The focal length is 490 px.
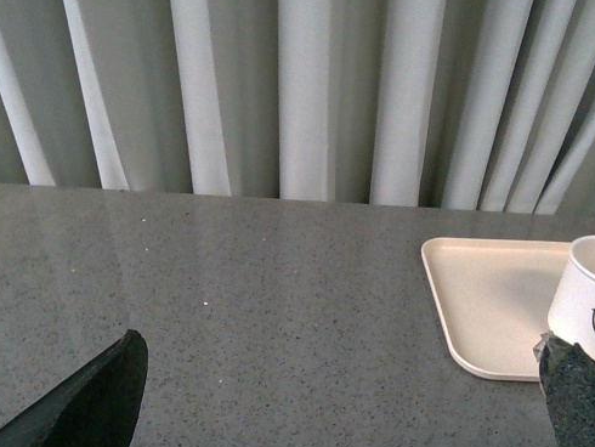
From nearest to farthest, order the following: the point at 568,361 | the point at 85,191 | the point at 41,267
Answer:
the point at 568,361
the point at 41,267
the point at 85,191

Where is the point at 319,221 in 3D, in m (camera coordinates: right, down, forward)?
(0.030, -0.002, 0.657)

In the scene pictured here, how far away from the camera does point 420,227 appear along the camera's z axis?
0.65 m

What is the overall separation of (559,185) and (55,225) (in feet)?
2.25

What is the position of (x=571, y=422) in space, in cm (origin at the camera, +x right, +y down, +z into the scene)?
(5.0, 3.6, 8.7)

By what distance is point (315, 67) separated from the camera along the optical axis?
1.991 feet

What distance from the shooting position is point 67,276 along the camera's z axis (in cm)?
53.5

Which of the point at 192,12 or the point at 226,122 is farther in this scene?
the point at 226,122

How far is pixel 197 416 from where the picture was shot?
0.37m

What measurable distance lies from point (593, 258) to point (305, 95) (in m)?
0.38

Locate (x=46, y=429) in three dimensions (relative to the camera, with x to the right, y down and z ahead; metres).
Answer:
(-0.036, 0.030, 0.068)

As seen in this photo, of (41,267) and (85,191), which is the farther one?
(85,191)

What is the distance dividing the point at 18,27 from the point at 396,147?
0.51m

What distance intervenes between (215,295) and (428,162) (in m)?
0.38

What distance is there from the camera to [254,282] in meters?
0.53

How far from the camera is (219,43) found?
60.3 centimetres

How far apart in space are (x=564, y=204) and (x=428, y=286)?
31.2cm

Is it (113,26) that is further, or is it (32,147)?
(32,147)

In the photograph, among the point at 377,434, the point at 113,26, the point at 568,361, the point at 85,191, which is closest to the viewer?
the point at 568,361

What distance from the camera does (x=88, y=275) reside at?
21.17 inches

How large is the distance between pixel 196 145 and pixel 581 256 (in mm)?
492

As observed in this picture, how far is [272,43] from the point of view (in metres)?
0.63

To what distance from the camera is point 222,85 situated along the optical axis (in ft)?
2.08
